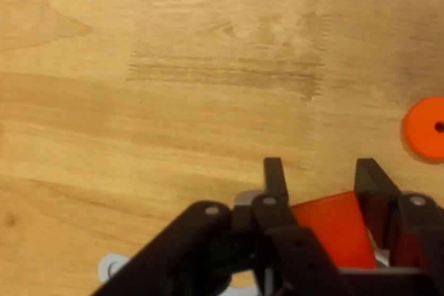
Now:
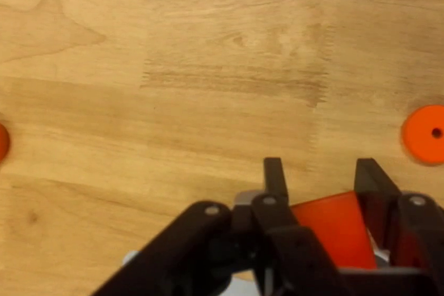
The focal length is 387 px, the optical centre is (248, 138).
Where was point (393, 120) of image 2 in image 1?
[392, 114]
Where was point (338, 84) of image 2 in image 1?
[334, 76]
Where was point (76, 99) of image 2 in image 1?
[59, 94]
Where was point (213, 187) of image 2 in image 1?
[201, 186]
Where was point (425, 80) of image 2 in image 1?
[427, 71]
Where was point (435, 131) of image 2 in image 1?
[438, 126]
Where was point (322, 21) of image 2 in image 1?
[317, 10]
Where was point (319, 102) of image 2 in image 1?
[313, 95]
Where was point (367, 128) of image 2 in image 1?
[365, 123]
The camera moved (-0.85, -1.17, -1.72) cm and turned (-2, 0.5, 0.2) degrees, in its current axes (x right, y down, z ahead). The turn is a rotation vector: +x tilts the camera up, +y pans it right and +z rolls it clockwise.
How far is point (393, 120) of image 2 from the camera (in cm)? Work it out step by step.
Match in image 1: (392, 114)
Lens distortion: small
Corrected for the turn = (392, 114) rotated by (2, -0.5, -0.2) degrees = (388, 100)
Disparity in y = 100 - 120 = -20 px
Pixels from centre = 100 - 138 = -38 px
Depth = (focal length × move down - pixels from centre × move ahead) / disparity = (387 × (-1.17) - (-38) × (-1.72)) / (-20) = (-452.79 - 65.36) / (-20) = -518.15 / (-20) = 25.9 cm
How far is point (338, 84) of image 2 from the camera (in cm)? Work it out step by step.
Match in image 1: (334, 76)
Lens distortion: small
Corrected for the turn = (334, 76) rotated by (2, -0.5, -0.2) degrees = (331, 62)
Disparity in y = 62 - 84 = -22 px
Pixels from centre = 62 - 138 = -76 px
Depth = (focal length × move down - pixels from centre × move ahead) / disparity = (387 × (-1.17) - (-76) × (-1.72)) / (-22) = (-452.79 - 130.72) / (-22) = -583.51 / (-22) = 26.5 cm
